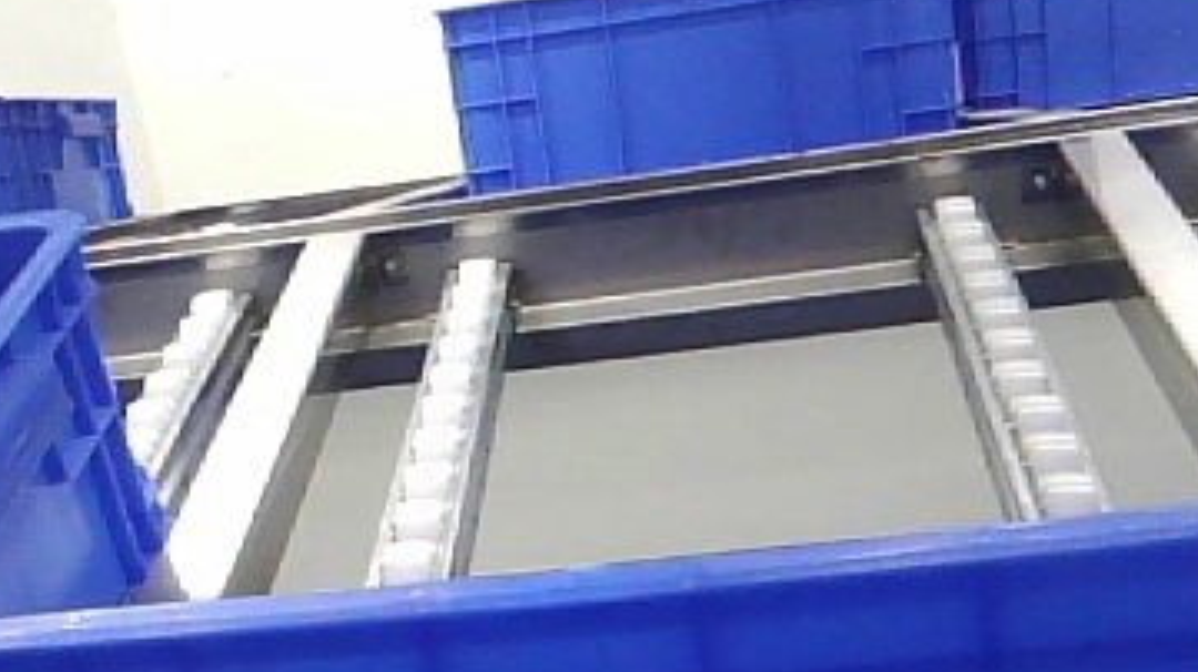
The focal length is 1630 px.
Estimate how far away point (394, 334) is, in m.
1.062
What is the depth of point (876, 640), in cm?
40.7
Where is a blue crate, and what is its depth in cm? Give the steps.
Position in the image: (826, 51)
Edge pixels: (457, 106), (951, 30)
Size in the image = sqrt((951 - 457)^2 + (106 - 30)^2) = 500 px
Real size: about 42.2 cm
Depth = focal length * real size / size in the image = 1630 * 42.2 / 500 = 137.6 cm
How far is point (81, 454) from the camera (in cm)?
69.6
